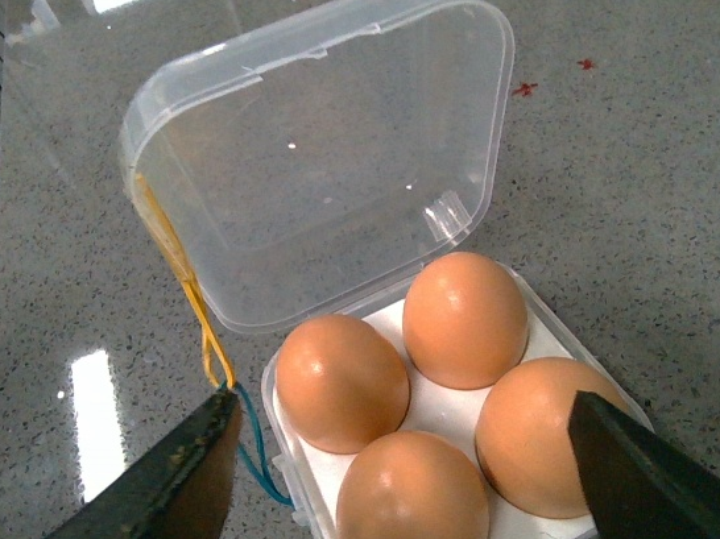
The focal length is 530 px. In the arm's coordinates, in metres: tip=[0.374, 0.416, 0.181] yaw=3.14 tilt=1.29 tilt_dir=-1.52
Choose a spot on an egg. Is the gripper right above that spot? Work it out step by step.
Egg: at (413, 502)
Spot straight below the gripper: (415, 497)
Error right in the picture: about 0.000 m
Error up in the picture: about -0.001 m
Picture right, in the arm's axes = (cos(yaw), sin(yaw)) = (cos(3.14), sin(3.14)) = (-1.000, 0.002)
Picture up, in the arm's axes = (-sin(yaw), cos(yaw)) = (-0.002, -1.000)
Move = error right * picture right + error up * picture up = 0.000 * (-1.000, 0.002) + (-0.001) * (-0.002, -1.000) = (0.000, 0.001) m
Target = tip + move = (0.374, 0.416) + (0.000, 0.001) = (0.374, 0.417) m
Length of the move = sqrt(0.000^2 + 0.001^2) = 0.001 m
Lined up (within 0.02 m)? 0.001 < 0.02, so yes
